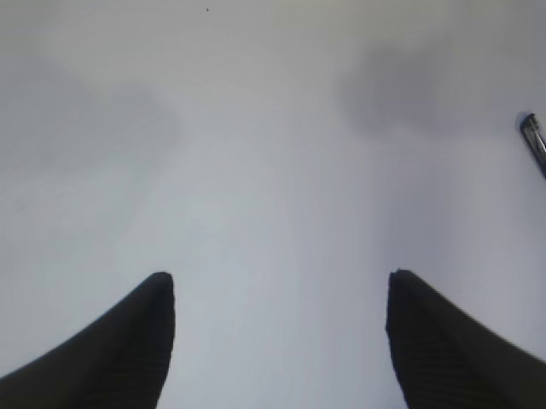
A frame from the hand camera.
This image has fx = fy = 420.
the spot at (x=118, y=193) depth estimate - 0.336 meters
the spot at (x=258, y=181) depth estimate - 0.332 meters
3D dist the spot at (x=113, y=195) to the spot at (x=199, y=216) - 0.070 meters
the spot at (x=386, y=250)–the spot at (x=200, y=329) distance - 0.159 meters
